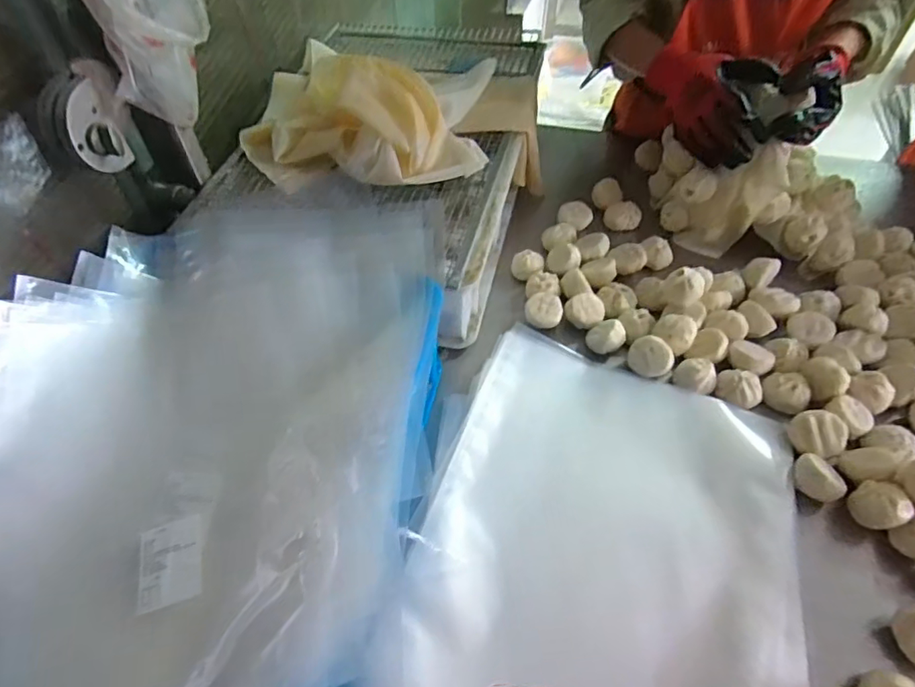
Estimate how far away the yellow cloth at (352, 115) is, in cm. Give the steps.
Opposite edges: (239, 135), (487, 159)
True span ≈ 35.3 cm
Apparent span = √((487 - 239)² + (159 - 135)²) = 249 px
Focal length ≈ 530 px
Distance = focal length × true span / apparent span = 530 × 35.3 / 249 = 75.1 cm
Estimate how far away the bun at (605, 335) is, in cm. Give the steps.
Opposite edges: (585, 337), (626, 337)
True span ≈ 5.4 cm
Apparent span = 626 - 585 = 41 px
Distance = focal length × true span / apparent span = 530 × 5.4 / 41 = 69.8 cm
